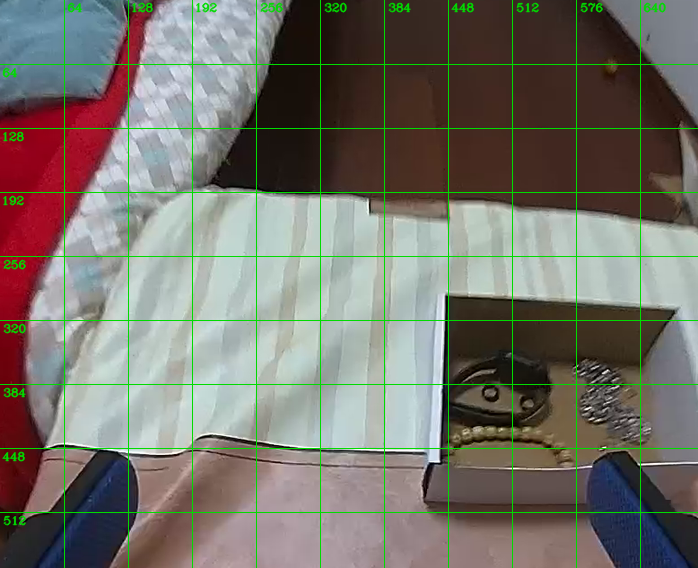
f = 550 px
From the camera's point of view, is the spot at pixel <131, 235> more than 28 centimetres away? Yes.
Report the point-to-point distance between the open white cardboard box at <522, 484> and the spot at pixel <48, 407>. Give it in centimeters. 37.0 centimetres.
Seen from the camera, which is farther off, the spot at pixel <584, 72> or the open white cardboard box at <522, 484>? The spot at pixel <584, 72>.
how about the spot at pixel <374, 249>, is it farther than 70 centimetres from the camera No.
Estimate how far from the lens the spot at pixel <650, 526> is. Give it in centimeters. 8.3 centimetres.
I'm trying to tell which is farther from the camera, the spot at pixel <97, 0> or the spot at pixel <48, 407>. The spot at pixel <97, 0>.
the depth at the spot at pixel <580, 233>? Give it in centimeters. 48.3 centimetres.
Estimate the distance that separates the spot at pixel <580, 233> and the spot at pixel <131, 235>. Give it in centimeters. 42.8 centimetres.
